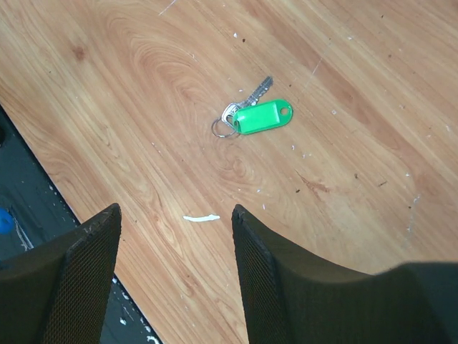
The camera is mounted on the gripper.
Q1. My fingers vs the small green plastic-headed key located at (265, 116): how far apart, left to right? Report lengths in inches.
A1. Right by 2.7 inches

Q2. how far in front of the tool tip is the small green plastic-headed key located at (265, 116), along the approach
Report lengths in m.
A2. Approx. 0.115 meters

